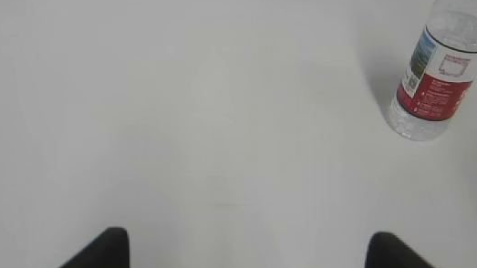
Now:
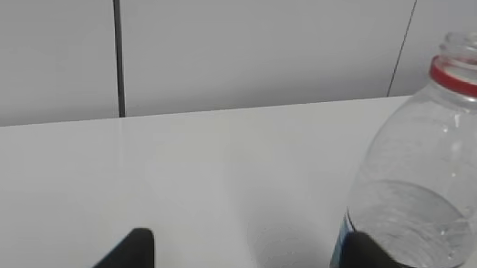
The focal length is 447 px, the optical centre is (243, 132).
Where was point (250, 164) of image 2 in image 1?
[368, 15]
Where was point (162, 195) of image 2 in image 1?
[305, 29]
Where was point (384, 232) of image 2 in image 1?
[442, 32]
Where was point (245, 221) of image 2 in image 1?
[360, 50]
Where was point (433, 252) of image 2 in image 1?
[466, 43]
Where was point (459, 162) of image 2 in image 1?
out of view
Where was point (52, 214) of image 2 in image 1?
[239, 32]
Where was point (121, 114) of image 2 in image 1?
out of view
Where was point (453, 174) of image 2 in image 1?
out of view
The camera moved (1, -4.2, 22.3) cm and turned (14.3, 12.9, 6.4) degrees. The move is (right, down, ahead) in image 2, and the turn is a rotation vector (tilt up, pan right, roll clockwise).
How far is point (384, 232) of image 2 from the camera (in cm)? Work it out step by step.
Match in image 1: (442, 32)
Lens distortion: small
With the camera's turn undone = (442, 32) rotated by (-14.3, -12.9, -6.4) degrees = (322, 134)
Parallax in y = 134 - 232 = -98 px
Pixels from centre = 134 - 132 = 2 px
Depth = (focal length × move down - pixels from centre × move ahead) / parallax = (447 × (-4.2) - 2 × 22.3) / (-98) = (-1877.4 - 44.6) / (-98) = -1922 / (-98) = 19.6 cm
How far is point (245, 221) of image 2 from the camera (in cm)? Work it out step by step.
Match in image 1: (360, 50)
Lens distortion: small
With the camera's turn undone = (360, 50) rotated by (-14.3, -12.9, -6.4) degrees = (252, 157)
Parallax in y = 157 - 221 = -64 px
Pixels from centre = 157 - 132 = 25 px
Depth = (focal length × move down - pixels from centre × move ahead) / parallax = (447 × (-4.2) - 25 × 22.3) / (-64) = (-1877.4 - 557.5) / (-64) = -2434.9 / (-64) = 38.0 cm
